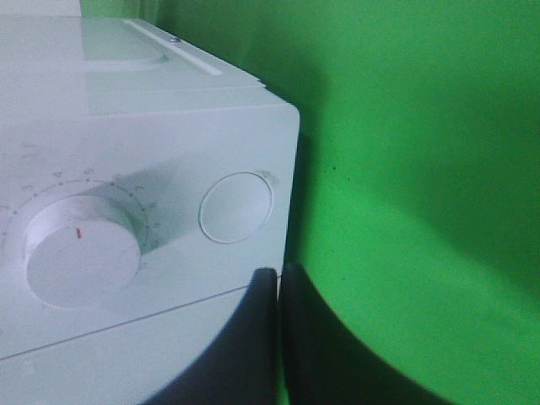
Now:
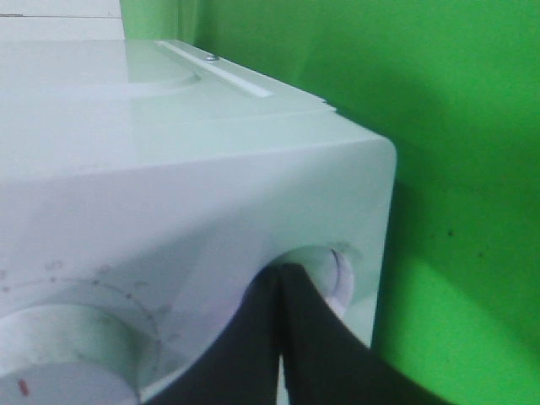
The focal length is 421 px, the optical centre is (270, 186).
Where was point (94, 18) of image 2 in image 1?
out of view
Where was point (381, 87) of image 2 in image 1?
[298, 71]
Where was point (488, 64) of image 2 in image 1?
[355, 62]
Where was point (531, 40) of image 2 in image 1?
[375, 50]
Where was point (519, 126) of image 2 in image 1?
[368, 100]
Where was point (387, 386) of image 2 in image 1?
on the gripper
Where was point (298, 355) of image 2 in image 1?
on the gripper
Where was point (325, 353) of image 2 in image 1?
on the gripper
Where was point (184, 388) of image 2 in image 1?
on the gripper
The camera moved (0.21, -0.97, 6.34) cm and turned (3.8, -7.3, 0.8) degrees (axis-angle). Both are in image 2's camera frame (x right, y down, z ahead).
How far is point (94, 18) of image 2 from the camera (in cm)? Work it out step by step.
In image 1: out of view, so can't triangulate
Estimated depth ~ 70.8 cm
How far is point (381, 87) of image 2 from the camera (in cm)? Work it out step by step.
In image 1: (298, 71)
Lens distortion: small
Corrected for the turn = (298, 71) rotated by (-3.8, 7.3, -0.8) degrees = (350, 98)
Parallax in x = 350 - 381 = -31 px
Pixels from centre = 350 - 270 = 80 px
Depth = (focal length * move right - pixels from centre * move ahead) / parallax = (421 * 0.21 - 80 * 6.34) / (-31) = (88.41 - 507.2) / (-31) = -418.79 / (-31) = 13.5 cm
